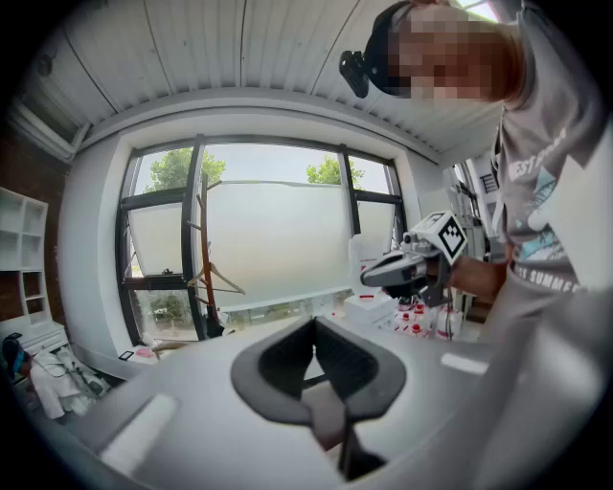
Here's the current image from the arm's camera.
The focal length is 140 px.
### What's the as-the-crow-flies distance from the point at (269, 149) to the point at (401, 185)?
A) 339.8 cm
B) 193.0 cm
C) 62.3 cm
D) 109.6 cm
B) 193.0 cm

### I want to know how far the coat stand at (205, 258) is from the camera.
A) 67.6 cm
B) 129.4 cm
A) 67.6 cm

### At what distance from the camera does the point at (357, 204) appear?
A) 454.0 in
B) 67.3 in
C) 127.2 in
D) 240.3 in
B) 67.3 in

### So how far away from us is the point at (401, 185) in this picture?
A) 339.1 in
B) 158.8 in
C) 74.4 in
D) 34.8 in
C) 74.4 in

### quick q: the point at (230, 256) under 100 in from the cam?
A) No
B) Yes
B) Yes

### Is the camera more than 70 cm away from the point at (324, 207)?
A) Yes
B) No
A) Yes

